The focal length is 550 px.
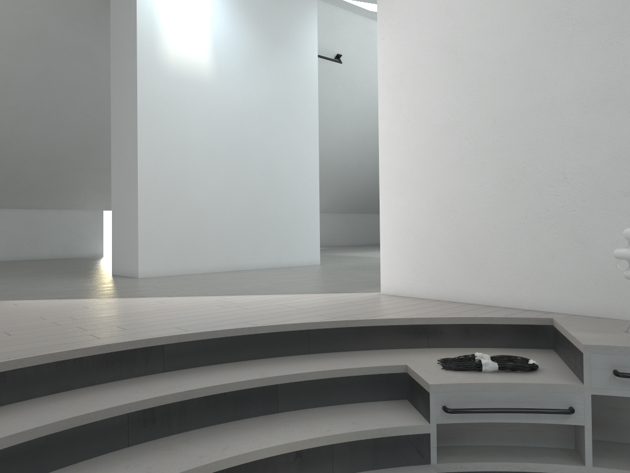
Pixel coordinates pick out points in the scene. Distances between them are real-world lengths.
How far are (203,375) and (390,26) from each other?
291 cm

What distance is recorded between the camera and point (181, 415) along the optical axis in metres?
2.31

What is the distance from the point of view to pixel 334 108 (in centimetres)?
1116

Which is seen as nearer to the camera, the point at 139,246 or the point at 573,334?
the point at 573,334

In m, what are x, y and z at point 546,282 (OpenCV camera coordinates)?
(1.38, 0.37, 3.25)

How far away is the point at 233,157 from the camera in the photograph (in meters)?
6.67

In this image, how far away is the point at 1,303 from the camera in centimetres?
390

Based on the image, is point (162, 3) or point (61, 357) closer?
point (61, 357)

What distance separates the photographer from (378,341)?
3055 mm

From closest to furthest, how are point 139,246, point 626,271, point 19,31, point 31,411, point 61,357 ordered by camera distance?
point 31,411
point 61,357
point 626,271
point 139,246
point 19,31

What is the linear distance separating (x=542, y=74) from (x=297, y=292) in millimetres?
2343

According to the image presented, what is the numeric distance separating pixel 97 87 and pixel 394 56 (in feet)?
18.8

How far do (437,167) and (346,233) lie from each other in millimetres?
11520

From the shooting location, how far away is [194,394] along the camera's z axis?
234 cm

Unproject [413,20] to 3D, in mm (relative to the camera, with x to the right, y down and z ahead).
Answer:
(719, -1451, 3971)

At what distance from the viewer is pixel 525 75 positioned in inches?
132

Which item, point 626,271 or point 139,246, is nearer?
point 626,271

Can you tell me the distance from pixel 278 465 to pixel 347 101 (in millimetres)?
9650

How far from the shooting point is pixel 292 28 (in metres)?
7.35

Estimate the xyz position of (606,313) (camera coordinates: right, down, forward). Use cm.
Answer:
(161, 51, 300)

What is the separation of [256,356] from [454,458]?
108cm

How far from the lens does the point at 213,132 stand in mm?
6479

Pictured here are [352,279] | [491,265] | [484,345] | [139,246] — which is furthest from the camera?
[139,246]
